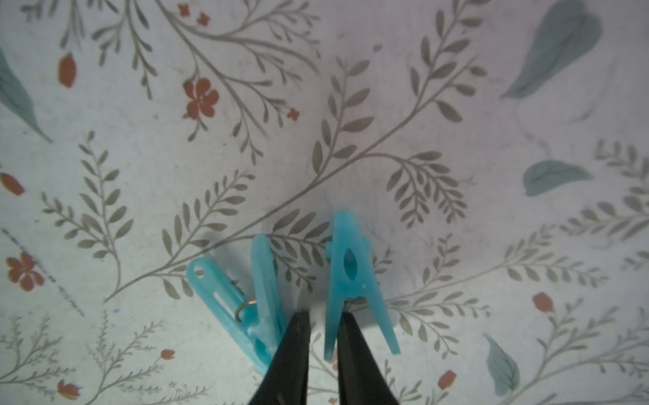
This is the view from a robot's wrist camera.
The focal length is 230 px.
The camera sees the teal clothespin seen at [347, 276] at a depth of 3.4 inches.
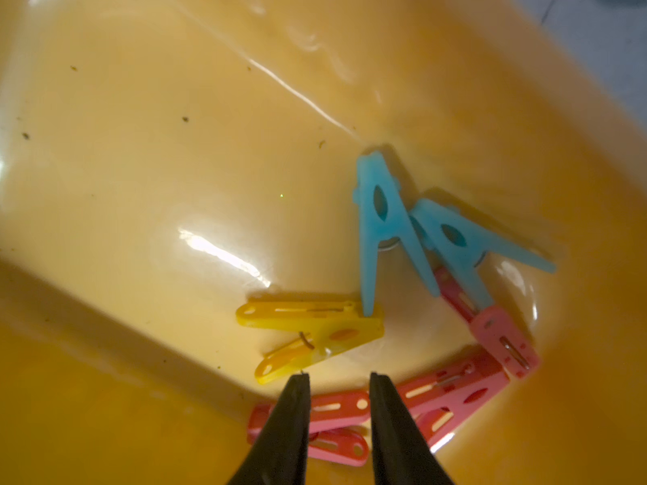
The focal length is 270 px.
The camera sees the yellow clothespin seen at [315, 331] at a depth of 4.2 inches.
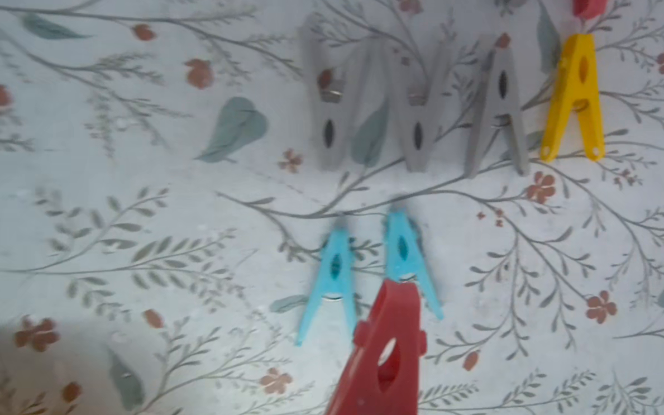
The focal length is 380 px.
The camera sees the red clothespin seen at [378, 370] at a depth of 3.5 inches.
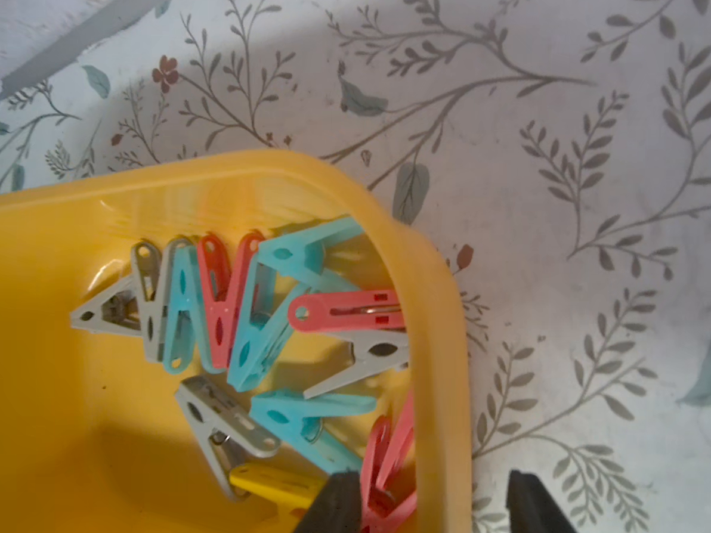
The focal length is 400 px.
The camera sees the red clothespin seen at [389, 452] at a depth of 6.0 inches.
